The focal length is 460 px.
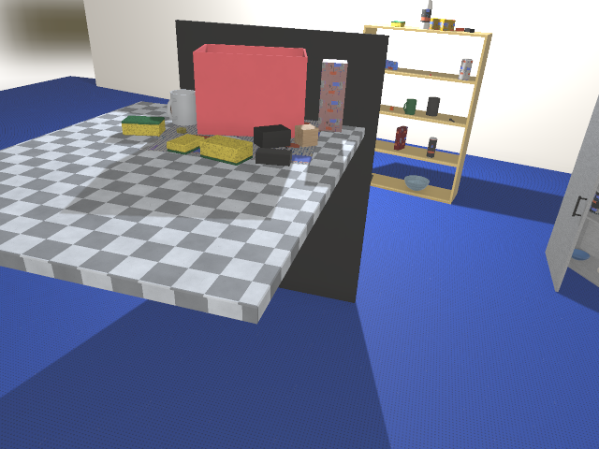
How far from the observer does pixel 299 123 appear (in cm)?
128.7

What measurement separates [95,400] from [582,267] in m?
2.425

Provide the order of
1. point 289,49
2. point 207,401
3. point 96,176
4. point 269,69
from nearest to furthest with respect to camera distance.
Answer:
point 96,176, point 269,69, point 289,49, point 207,401

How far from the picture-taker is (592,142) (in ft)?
7.040

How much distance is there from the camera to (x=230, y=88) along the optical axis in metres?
1.239

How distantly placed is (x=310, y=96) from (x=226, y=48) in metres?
0.458

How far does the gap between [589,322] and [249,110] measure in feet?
5.949

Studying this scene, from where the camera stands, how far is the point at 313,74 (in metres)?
1.708

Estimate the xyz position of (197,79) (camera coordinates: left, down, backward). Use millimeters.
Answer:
(275, -388, -1227)

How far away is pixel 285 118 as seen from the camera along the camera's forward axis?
1279mm

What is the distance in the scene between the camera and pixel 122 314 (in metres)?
1.956

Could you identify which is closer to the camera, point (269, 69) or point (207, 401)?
point (269, 69)

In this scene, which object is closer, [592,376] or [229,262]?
[229,262]

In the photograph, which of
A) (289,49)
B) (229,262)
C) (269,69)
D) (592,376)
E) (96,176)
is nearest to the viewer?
(229,262)

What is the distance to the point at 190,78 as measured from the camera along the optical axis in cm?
184.8

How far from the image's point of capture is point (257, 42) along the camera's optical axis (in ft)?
5.620

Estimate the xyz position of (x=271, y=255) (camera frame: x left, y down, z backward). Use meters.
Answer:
(0.044, 0.050, -0.728)

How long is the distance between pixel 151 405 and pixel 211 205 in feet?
3.227

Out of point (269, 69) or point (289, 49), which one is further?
point (289, 49)

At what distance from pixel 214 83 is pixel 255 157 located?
0.287 m

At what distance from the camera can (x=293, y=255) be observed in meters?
0.766

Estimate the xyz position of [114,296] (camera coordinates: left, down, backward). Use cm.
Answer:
(83.4, 32.7, -206.3)

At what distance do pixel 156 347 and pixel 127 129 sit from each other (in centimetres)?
92.3
